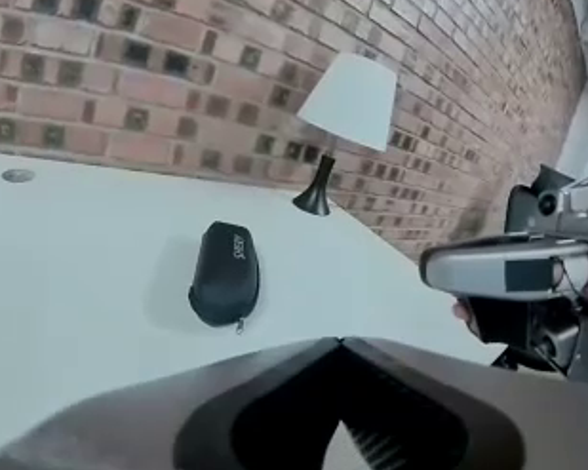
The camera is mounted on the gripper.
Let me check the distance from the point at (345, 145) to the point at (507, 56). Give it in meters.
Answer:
0.893m
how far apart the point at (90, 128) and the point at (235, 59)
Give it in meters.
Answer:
0.312m
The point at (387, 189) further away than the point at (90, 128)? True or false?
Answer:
true
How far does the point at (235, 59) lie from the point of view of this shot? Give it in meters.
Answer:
0.517m
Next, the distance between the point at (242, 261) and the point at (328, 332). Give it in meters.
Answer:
0.128m
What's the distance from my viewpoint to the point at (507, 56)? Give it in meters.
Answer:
0.858m
